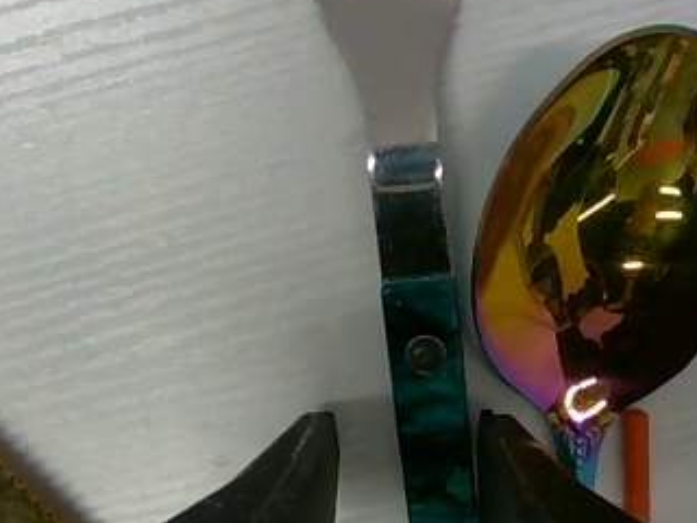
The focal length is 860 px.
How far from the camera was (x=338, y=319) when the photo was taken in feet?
0.478

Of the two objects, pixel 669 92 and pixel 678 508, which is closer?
pixel 669 92

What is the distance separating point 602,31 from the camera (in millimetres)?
135

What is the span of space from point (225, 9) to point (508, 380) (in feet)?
0.241

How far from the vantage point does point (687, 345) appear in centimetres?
12.3

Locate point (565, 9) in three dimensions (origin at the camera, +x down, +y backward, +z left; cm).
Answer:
(-3.9, -13.5, -3.4)

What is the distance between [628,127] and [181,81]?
0.229 ft

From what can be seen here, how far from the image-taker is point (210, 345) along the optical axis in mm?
147

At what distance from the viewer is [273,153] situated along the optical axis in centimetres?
14.1

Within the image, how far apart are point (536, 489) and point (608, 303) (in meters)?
0.032

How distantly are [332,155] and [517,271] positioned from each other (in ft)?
0.121

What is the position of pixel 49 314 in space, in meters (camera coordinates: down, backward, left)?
(0.009, -0.147, 0.050)

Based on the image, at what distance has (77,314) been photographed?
147 millimetres

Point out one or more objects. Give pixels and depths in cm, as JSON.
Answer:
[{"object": "iridescent spoon", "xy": [619, 219], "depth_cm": 11.3}, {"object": "teal-handled fork", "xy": [380, 11], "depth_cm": 13.4}]

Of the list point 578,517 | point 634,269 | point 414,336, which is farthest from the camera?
point 414,336

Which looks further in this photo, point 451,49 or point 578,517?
point 451,49

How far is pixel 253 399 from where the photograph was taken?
14.9 centimetres

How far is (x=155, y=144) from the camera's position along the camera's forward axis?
0.141 meters
